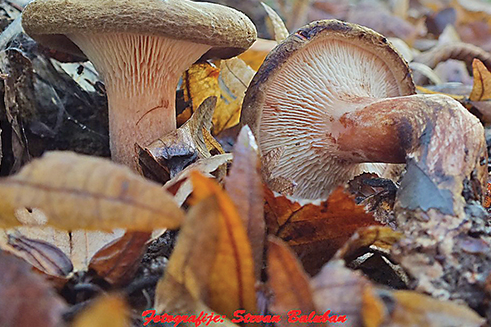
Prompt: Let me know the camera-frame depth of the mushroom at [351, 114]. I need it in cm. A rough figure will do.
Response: 25

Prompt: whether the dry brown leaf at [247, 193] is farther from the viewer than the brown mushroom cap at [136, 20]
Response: no

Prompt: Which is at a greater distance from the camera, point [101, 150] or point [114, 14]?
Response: point [101, 150]

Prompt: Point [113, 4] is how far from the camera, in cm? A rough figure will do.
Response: 21

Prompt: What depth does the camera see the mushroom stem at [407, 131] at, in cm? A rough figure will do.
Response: 22

